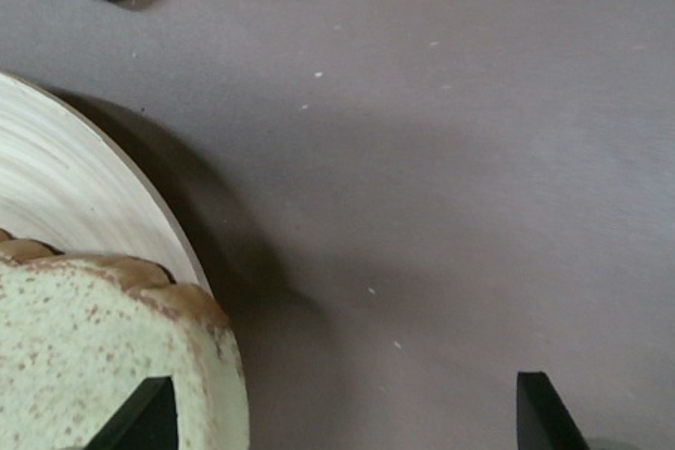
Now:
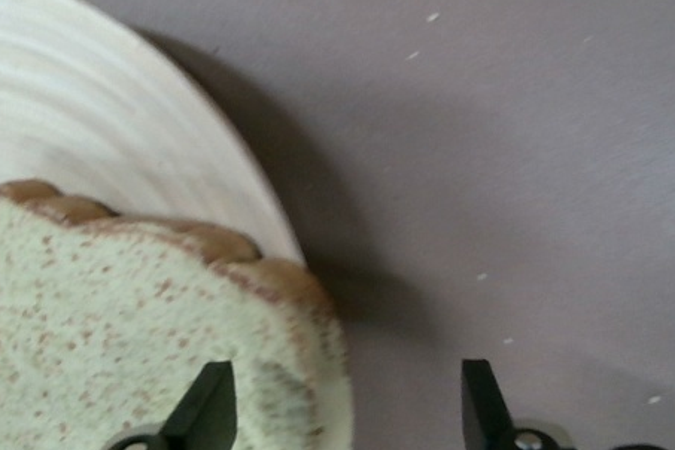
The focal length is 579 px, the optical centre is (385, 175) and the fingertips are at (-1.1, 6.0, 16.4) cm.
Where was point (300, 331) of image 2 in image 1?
[195, 341]
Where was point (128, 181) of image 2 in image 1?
[67, 224]
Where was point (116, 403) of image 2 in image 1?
[59, 412]
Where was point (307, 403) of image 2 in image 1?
[204, 400]
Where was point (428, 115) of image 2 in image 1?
[320, 155]
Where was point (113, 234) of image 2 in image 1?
[51, 270]
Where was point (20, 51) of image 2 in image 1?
out of view
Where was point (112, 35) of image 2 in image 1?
[45, 105]
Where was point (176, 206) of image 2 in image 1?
[107, 243]
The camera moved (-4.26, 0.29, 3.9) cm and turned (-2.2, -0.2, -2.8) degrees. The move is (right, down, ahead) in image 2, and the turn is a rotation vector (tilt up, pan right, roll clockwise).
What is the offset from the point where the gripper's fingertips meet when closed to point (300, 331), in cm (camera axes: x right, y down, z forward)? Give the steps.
Same point in image 1: (195, 341)
Lens distortion: small
Without the rotation = (195, 341) rotated by (2.2, 0.2, 2.8) degrees = (192, 308)
Parallax in x = 192 − 300 = -108 px
Pixels from centre = 192 − 385 = -193 px
Depth = (focal length × move right − pixels from centre × move ahead) / parallax = (579 × (-4.26) − (-193) × 3.9) / (-108) = (-2466.54 − (-752.7)) / (-108) = -1713.84 / (-108) = 15.9 cm
Right of the camera = (x − centre x) × depth / focal length = (300 − 385) × 15.9 / 579 = -2.3 cm
Down from the camera = (y − centre y) × depth / focal length = (331 − 175) × 15.9 / 579 = 4.3 cm
Offset = (right, down, depth) − fingertips = (-2.3, 4.3, 15.9) − (-1.1, 6.0, 16.4) = (-1.2, -1.7, -0.5) cm
Would the fingertips close on that exact spot? maybe
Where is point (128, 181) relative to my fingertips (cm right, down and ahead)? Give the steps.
Same point in image 1: (67, 224)
Lens distortion: small
Without the rotation = (67, 224) rotated by (2.2, 0.2, 2.8) degrees = (69, 186)
Parallax in x = 69 − 128 = -59 px
Pixels from centre = 69 − 385 = -316 px
Depth = (focal length × move right − pixels from centre × move ahead) / parallax = (579 × (-4.26) − (-316) × 3.9) / (-59) = (-2466.54 − (-1232.4)) / (-59) = -1234.14 / (-59) = 20.9 cm
Right of the camera = (x − centre x) × depth / focal length = (128 − 385) × 20.9 / 579 = -9.3 cm
Down from the camera = (y − centre y) × depth / focal length = (181 − 175) × 20.9 / 579 = 0.2 cm
Offset = (right, down, depth) − fingertips = (-9.3, 0.2, 20.9) − (-1.1, 6.0, 16.4) = (-8.2, -5.8, 4.5) cm
Would the fingertips close on that exact spot? no
